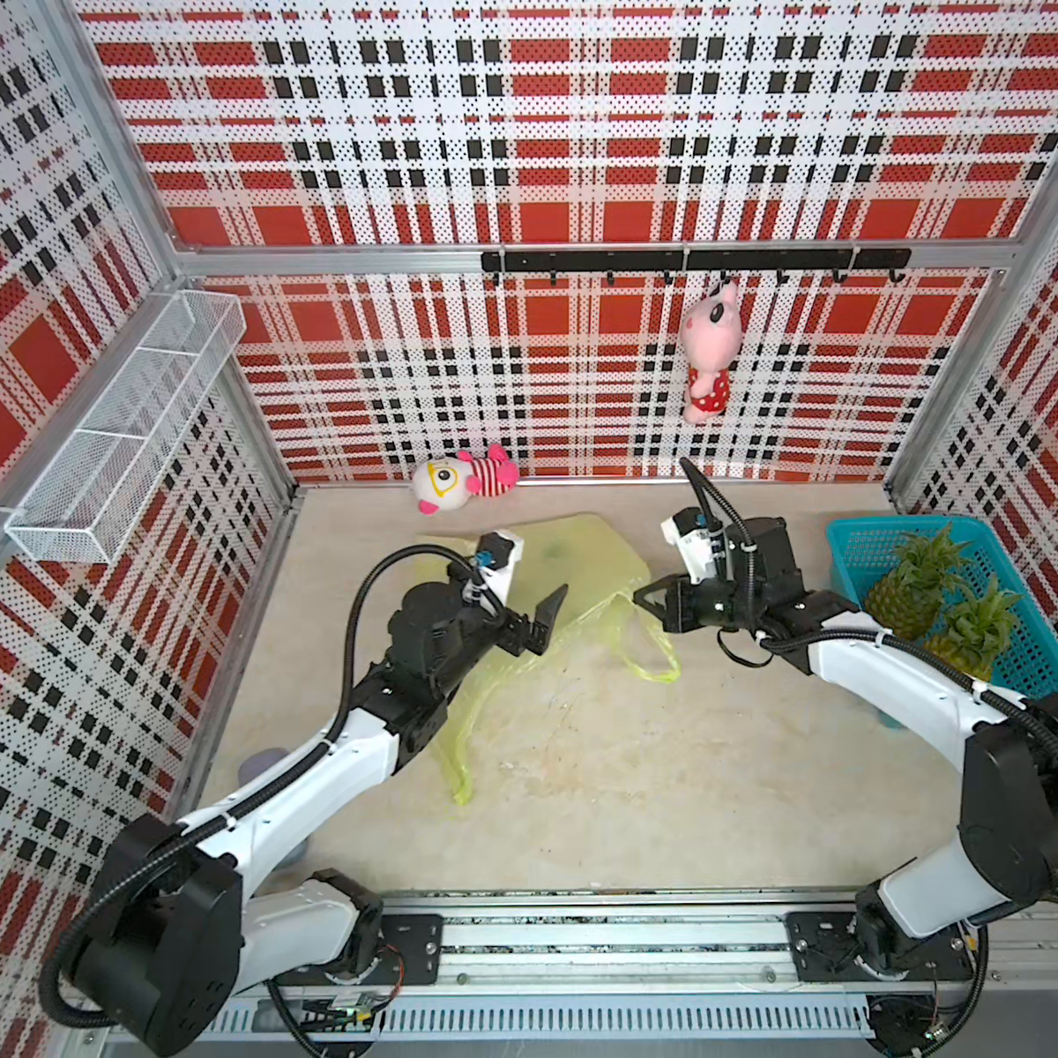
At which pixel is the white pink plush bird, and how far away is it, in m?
(440, 484), 1.141 m
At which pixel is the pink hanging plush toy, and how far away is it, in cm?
(709, 330), 91.8 cm
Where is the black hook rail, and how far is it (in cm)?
(608, 263), 90.1 cm
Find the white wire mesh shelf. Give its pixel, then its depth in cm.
(83, 502), 70.2 cm
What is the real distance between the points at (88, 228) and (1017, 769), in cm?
108.5
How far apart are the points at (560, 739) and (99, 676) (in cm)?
58.5
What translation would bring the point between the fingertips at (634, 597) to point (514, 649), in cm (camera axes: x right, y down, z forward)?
-14.9, 4.9, -12.3
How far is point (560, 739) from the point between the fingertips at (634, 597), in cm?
23.5
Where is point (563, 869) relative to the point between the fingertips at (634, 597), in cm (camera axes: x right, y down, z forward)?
-9.3, 34.1, -4.0
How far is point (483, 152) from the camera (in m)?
0.823
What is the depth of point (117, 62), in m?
0.754
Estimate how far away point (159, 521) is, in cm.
90.5
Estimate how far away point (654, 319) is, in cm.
102.3
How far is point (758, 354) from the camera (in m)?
1.078
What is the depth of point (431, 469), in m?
1.160
